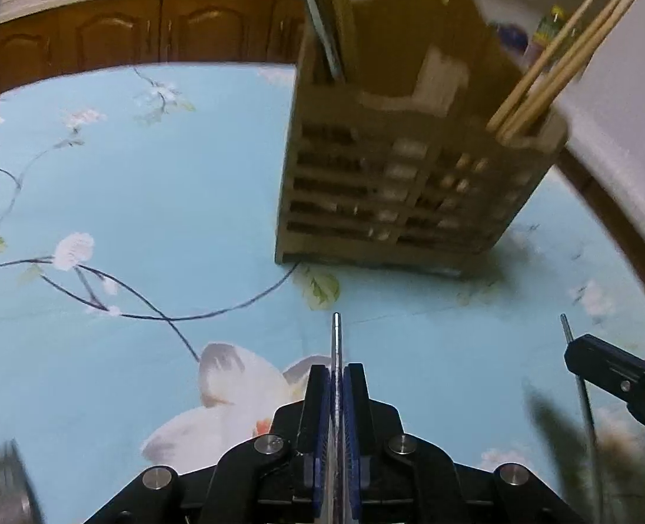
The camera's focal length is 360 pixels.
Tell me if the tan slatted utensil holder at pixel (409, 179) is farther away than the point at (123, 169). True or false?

False

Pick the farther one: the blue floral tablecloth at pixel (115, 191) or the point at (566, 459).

blue floral tablecloth at pixel (115, 191)

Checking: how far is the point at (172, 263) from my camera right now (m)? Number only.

0.205

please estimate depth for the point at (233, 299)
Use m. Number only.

0.198

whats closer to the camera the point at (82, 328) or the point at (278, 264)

point at (82, 328)

